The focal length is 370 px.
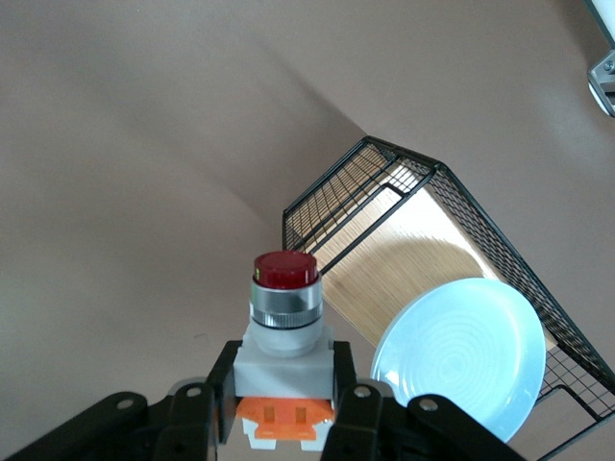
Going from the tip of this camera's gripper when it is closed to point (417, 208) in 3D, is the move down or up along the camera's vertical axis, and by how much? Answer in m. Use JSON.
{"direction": "up", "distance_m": 0.087}

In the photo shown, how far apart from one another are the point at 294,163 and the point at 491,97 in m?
0.271

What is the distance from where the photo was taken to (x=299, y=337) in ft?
0.445

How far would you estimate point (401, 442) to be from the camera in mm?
105

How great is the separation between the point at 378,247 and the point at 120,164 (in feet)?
1.158

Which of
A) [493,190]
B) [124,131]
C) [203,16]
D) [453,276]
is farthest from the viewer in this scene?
[493,190]

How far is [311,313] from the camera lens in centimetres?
13.6

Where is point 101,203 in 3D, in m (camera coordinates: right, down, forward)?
(-0.283, -0.043, 0.501)

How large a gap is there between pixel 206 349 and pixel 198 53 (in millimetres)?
422

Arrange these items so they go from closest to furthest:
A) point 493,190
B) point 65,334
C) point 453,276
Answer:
point 453,276 → point 493,190 → point 65,334

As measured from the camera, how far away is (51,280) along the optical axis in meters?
0.533

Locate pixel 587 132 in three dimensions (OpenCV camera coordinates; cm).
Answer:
(37.8, -14.0, 50.3)

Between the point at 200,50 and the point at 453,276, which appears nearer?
the point at 453,276

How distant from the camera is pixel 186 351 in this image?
1.909 feet

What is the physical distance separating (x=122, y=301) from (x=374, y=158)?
41.8 centimetres

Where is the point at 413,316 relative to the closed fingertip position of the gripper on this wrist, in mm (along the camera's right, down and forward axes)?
(103, 11, 170)

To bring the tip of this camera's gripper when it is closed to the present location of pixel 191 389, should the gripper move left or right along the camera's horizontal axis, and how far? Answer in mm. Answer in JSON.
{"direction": "left", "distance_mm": 27}

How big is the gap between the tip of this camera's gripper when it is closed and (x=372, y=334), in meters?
0.254

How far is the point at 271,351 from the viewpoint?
0.453 ft

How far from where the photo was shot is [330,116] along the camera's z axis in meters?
0.481

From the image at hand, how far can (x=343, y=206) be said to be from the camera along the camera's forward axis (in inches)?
13.93

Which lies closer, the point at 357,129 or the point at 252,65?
the point at 252,65

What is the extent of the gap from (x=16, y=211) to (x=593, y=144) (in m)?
0.793

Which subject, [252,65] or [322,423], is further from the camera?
[252,65]

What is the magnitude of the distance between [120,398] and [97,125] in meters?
0.460

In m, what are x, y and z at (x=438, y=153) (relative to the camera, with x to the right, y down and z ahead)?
(0.173, -0.110, 0.502)

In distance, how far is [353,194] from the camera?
0.355 m
